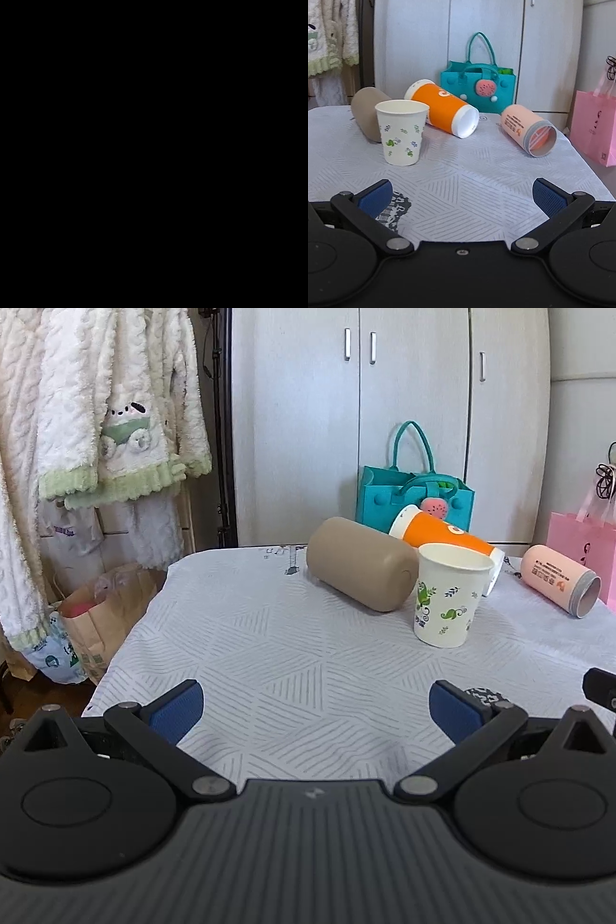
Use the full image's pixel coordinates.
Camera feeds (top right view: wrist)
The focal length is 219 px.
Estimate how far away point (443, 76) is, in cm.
81.8
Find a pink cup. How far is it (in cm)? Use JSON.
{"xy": [528, 128], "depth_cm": 33.5}
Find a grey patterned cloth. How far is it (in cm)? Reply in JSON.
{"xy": [487, 176], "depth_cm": 29.4}
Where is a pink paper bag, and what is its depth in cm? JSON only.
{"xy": [598, 127], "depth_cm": 78.7}
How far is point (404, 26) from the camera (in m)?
0.891
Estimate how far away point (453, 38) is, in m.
0.939
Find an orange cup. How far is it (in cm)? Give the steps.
Position in the image: (444, 111)
Edges: (431, 125), (451, 93)
Apparent size = sqrt((451 - 431)^2 + (125 - 93)^2) = 38 px
Actual size: about 6.9 cm
Depth = focal length * actual size / apparent size = 219 * 6.9 / 38 = 39.8 cm
